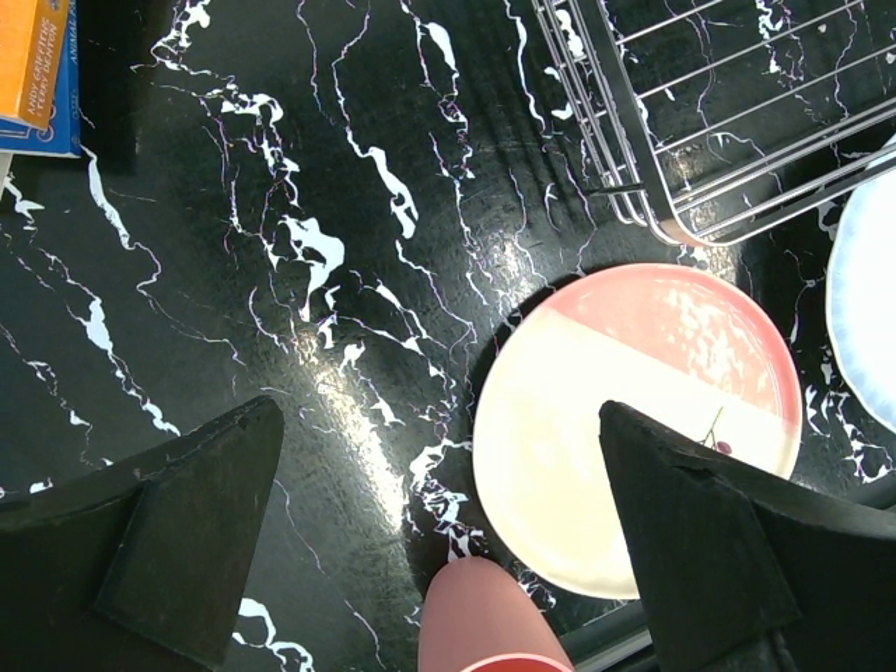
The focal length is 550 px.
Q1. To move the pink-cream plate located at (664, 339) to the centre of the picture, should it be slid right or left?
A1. Left.

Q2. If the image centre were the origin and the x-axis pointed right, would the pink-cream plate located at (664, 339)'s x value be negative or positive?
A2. Positive.

